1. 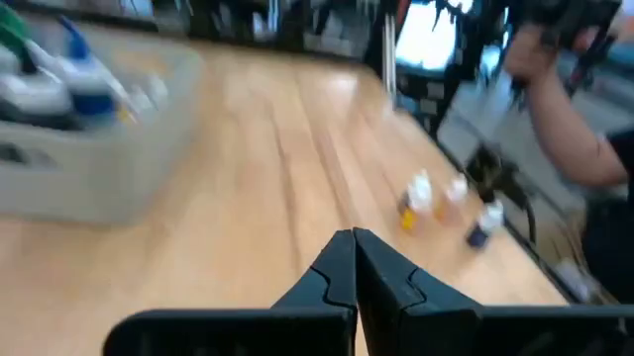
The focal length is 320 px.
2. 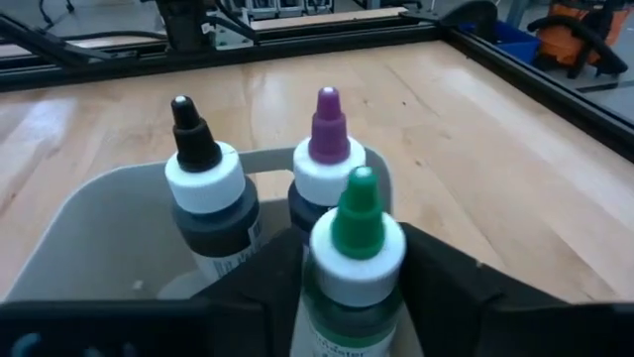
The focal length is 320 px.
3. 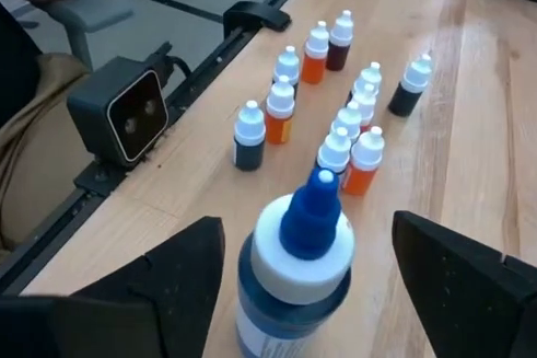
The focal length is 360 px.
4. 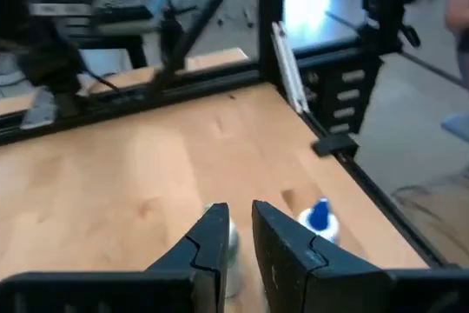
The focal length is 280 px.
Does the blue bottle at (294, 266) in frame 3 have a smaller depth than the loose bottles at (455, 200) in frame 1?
Yes

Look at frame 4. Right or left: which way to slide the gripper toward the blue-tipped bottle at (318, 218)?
Right

